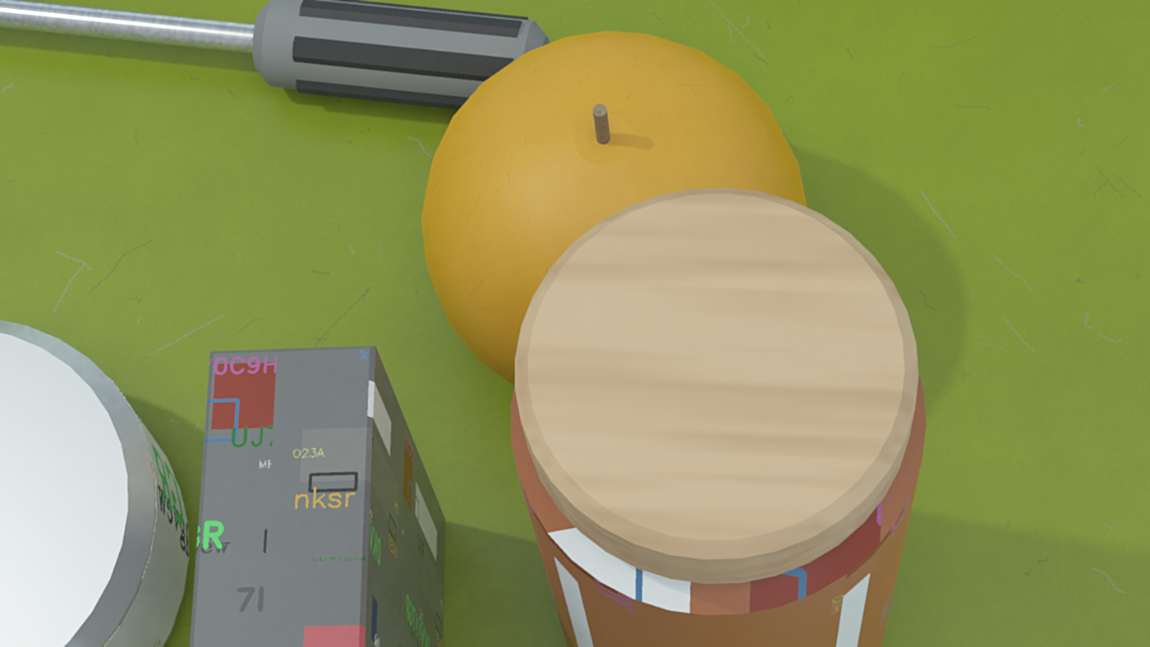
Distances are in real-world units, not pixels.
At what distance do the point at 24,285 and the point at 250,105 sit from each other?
0.062 m

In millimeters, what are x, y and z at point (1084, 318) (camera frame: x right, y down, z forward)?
(103, -1, 432)

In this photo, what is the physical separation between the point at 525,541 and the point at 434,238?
0.066 m

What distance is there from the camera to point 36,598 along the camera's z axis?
387 millimetres

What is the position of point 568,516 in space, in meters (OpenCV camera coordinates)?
(-0.001, 0.027, 0.295)

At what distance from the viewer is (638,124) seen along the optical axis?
0.381 meters

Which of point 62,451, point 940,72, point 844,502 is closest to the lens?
point 844,502

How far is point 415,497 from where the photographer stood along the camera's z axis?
38.3 cm

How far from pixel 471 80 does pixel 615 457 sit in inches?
6.95

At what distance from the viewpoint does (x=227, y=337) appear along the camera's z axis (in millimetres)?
445

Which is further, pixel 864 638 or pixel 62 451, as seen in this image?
pixel 62 451

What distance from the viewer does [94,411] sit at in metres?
0.401

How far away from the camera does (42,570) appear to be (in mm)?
389

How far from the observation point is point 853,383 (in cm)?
28.8

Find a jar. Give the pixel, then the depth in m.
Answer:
(719,428), 0.287 m

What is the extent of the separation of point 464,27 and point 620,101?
0.074 meters

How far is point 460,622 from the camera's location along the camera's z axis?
416 millimetres

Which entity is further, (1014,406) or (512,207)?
(1014,406)
